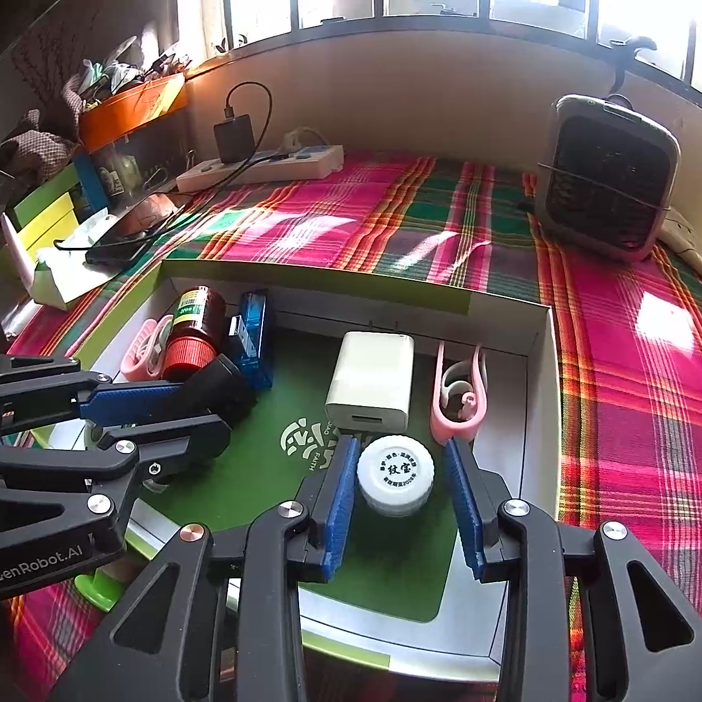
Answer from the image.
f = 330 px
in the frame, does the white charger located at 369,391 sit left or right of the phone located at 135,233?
right

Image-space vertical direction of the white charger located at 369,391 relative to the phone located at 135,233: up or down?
down

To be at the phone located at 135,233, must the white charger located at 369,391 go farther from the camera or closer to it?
farther

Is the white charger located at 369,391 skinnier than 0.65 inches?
Nope

